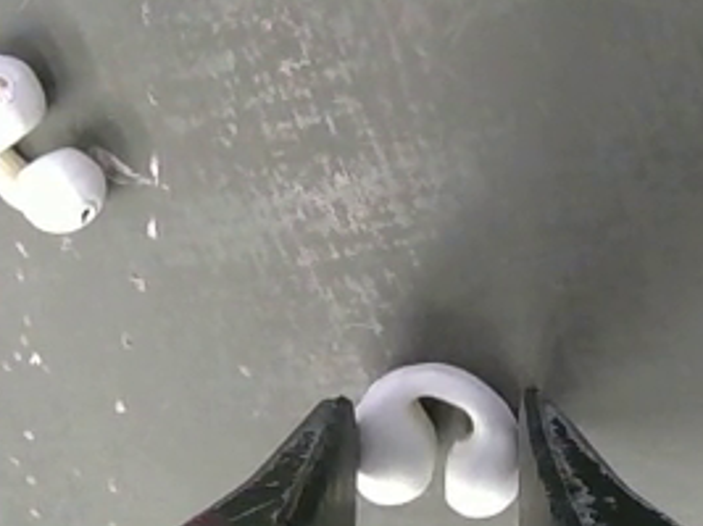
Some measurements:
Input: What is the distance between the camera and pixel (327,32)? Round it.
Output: Maybe 5 in.
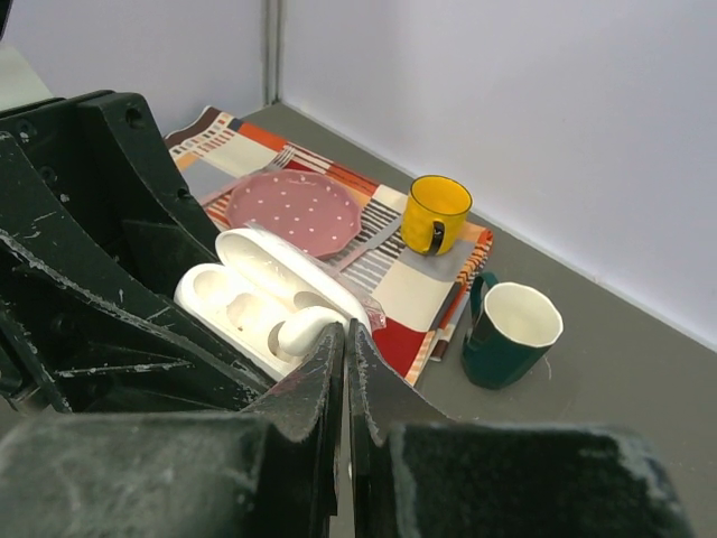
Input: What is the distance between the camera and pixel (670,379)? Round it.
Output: Maybe 23 in.
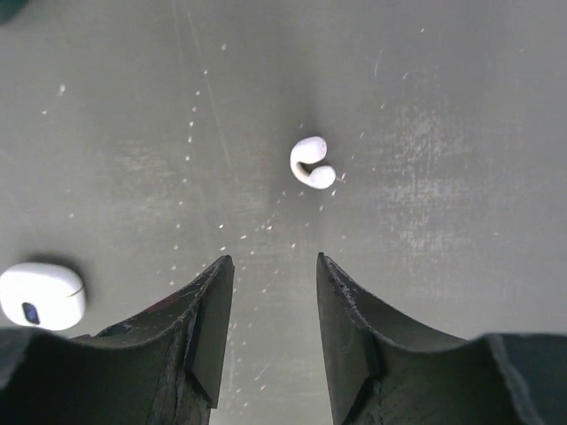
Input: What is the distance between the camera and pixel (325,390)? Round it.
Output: Maybe 10 in.
